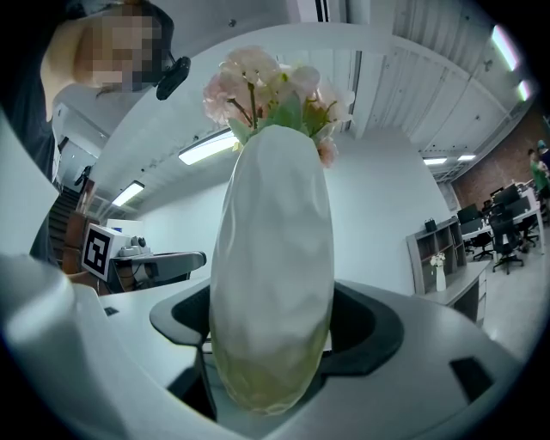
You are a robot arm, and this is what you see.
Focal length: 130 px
More than 3 m between the camera and point column 345, row 209? Answer yes or no. -> no
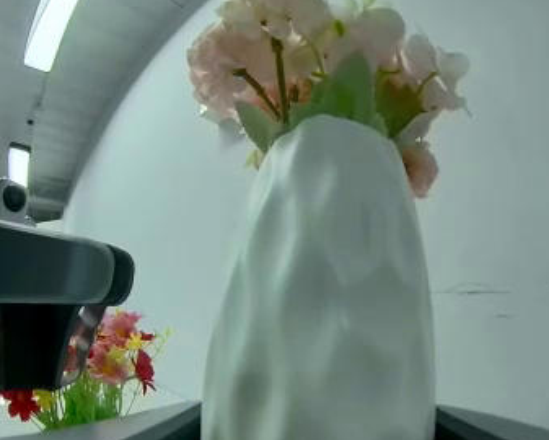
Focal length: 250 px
More than 0.1 m between the camera and the white ribbed vase at column 316, row 416? Answer yes or no. -> no
